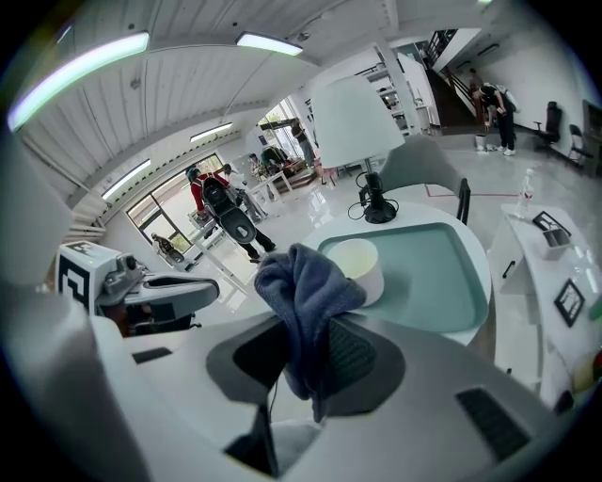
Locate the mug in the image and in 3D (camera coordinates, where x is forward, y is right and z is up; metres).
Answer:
[362, 269], at (0.184, 0.079, -0.041)

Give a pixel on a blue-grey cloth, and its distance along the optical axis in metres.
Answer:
(303, 292), 0.097 metres

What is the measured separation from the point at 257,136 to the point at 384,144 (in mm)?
5826

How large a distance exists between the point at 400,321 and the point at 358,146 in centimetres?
31.5

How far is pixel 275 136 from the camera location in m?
4.41

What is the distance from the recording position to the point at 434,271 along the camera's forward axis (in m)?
0.20

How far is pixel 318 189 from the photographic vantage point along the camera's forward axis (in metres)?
3.10

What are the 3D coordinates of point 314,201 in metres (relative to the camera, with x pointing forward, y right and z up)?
(2.625, 0.179, 0.711)

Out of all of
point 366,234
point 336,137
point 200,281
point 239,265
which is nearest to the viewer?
point 200,281

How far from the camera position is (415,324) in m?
0.16

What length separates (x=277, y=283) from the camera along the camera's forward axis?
10.1cm

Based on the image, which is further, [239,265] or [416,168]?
[239,265]

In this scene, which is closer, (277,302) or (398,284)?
(277,302)

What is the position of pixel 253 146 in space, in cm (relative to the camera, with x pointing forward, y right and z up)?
(442.3, -186.8, 336.8)

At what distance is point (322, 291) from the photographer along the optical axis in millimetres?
97

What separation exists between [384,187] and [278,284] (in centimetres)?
87.4

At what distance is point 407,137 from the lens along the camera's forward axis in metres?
0.54

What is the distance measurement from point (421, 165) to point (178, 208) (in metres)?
5.14

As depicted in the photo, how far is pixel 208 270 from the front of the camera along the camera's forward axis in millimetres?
2526

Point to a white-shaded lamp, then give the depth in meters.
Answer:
[362,133], 0.223 meters
